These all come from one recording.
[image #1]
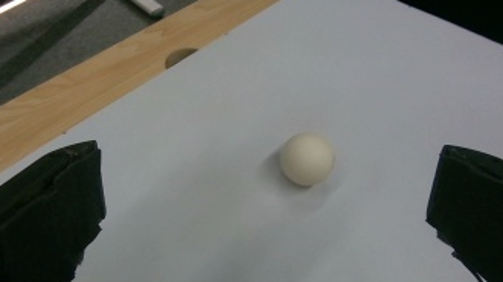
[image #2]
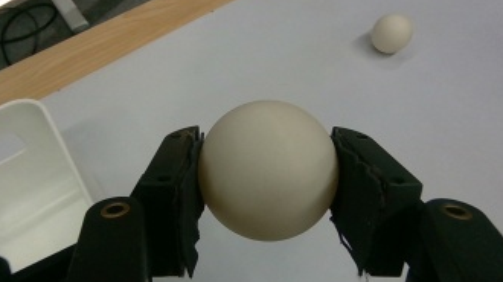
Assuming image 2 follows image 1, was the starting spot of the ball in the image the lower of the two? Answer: yes
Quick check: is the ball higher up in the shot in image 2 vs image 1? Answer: yes
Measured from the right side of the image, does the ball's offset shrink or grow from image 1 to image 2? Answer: shrink
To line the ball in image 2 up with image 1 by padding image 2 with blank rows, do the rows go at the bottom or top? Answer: top
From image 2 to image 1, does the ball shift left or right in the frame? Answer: left
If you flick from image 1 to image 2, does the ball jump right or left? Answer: right
